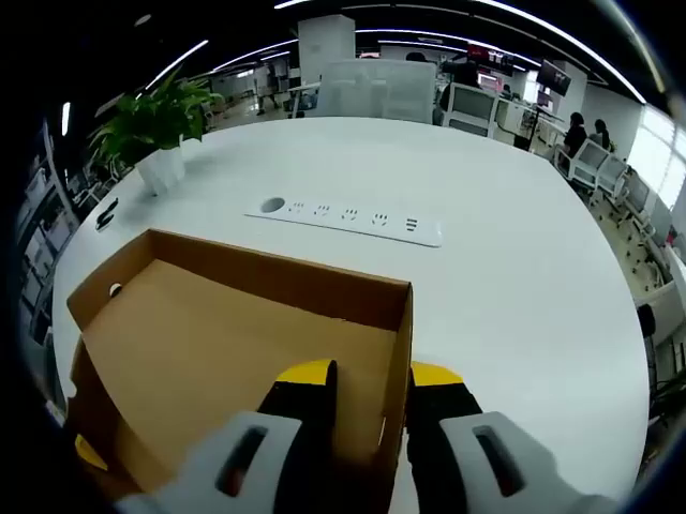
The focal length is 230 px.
distance pixel 313,382 and pixel 506,267
Use centimetres. Just the number.
Answer: 26.8
distance pixel 438,265 and pixel 494,284
Use centimetres. Just the number.
Answer: 7.3
distance pixel 288,262 and pixel 269,205
Use centimetres. Just the number.
Answer: 24.1
Is pixel 506,267 or pixel 502,174 the nearer one?
Answer: pixel 506,267
How far back from the lens is pixel 494,284 (centimetres)? Just the number.
Answer: 23.3
